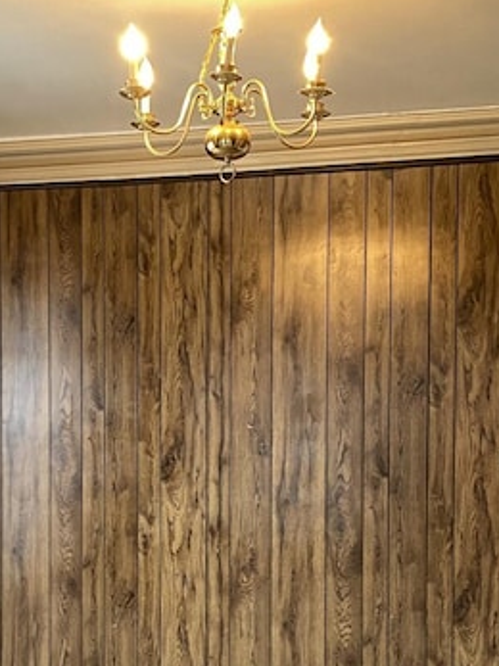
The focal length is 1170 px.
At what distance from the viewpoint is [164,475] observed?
5.02 meters

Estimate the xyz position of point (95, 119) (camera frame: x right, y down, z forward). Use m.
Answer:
(-0.62, -0.84, 4.78)

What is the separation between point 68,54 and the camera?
397 cm

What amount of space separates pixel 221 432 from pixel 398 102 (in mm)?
1485

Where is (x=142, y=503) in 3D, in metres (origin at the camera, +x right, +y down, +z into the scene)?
(-0.46, 0.74, 5.02)

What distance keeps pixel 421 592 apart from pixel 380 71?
2.03 metres

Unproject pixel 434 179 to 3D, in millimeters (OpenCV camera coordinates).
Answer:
(739, -604, 4971)

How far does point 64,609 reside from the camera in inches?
198

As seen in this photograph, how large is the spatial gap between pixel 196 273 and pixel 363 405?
910mm

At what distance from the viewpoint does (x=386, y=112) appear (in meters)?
4.74

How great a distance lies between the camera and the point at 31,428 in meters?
5.13

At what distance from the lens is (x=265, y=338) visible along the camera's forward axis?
501cm

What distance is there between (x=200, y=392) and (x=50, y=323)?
74cm

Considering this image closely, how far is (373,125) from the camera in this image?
481cm

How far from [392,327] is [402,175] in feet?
2.02

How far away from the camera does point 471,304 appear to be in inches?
193

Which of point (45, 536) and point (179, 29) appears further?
point (45, 536)

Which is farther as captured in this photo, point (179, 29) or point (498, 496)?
point (498, 496)

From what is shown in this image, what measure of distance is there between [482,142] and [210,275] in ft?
3.95

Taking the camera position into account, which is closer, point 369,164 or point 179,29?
point 179,29

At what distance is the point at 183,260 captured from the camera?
201 inches
